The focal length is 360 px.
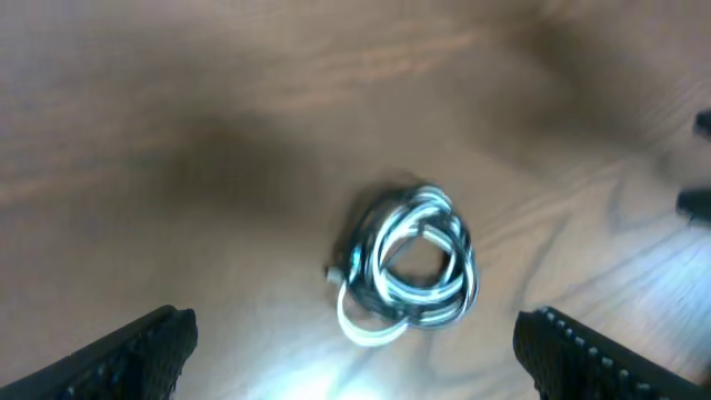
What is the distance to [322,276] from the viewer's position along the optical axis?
0.263 metres

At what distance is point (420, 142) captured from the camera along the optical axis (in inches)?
12.27

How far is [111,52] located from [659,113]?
1.766 ft

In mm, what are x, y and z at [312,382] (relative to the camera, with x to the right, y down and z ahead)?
(-31, 124, 245)

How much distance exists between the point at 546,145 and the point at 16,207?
0.420 m

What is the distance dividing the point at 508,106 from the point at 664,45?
0.262m

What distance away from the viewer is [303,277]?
26.0 centimetres

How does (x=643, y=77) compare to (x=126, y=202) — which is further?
(x=643, y=77)

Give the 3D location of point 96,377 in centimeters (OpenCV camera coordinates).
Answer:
(-4.8, 3.3, 6.6)

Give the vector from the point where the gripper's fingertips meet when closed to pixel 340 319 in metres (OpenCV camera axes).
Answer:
(-0.012, 0.052, 0.164)

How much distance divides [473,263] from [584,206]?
0.147 metres

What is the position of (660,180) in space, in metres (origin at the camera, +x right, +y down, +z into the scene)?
(0.319, -0.021, 0.377)

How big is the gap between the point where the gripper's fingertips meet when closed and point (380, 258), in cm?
16.1

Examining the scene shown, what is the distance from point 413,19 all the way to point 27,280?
14.15 inches

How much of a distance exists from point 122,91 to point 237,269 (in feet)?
0.501

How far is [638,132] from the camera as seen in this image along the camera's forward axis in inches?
15.18

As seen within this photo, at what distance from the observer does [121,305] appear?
226 mm

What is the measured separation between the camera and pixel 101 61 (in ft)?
0.847

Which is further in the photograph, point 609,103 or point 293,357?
point 609,103

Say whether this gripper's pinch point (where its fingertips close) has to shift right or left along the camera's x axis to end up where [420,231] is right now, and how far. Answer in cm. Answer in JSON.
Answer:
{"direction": "right", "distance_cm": 4.8}

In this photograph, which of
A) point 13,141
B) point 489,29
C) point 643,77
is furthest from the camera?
point 643,77

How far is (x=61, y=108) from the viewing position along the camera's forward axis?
0.801 ft

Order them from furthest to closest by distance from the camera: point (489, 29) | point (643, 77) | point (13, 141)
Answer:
point (643, 77) > point (489, 29) > point (13, 141)

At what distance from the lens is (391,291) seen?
10.03 inches

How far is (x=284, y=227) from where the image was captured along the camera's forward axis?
0.868 feet

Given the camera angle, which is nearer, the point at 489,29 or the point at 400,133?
the point at 400,133

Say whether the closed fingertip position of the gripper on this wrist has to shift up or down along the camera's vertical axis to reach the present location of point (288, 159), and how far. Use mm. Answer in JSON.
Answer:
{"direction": "up", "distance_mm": 65}
